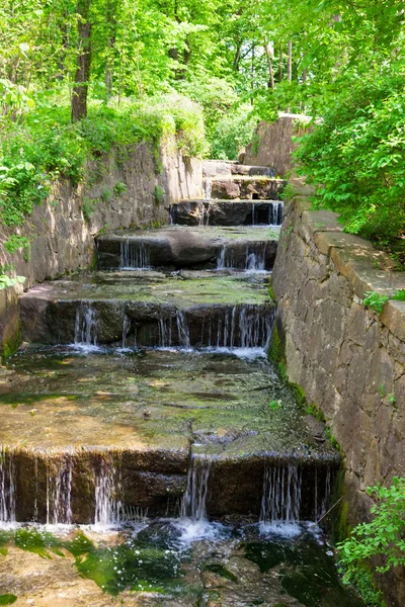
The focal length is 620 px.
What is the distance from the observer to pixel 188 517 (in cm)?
467

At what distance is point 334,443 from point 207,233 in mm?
7122

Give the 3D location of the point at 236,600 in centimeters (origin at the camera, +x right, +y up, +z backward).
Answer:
(20, -178, -369)

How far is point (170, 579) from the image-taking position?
12.8 ft

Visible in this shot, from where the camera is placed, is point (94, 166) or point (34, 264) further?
point (94, 166)

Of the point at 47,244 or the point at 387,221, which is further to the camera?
the point at 47,244

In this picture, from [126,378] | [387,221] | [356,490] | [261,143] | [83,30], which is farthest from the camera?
[261,143]

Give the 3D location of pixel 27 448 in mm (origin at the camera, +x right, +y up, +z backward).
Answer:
(-1291, -1074, -4562)

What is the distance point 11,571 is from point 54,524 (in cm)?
73

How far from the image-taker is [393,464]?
11.8 feet

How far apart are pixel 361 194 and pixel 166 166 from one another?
888 cm

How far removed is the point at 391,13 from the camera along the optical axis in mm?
5992

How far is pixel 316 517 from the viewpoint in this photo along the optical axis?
468cm

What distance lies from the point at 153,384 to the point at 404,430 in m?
3.14

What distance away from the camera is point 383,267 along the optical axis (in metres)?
4.66

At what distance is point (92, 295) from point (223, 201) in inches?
239

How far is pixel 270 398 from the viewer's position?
5887 millimetres

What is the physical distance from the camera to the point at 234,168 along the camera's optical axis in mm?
17672

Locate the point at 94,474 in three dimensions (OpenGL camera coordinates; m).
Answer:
(-0.80, -1.27, -4.57)

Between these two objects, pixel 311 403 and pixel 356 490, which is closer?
pixel 356 490

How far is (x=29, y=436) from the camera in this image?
187 inches

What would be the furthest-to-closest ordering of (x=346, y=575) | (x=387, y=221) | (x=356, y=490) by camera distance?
(x=387, y=221)
(x=356, y=490)
(x=346, y=575)

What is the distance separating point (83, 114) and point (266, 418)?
7075mm
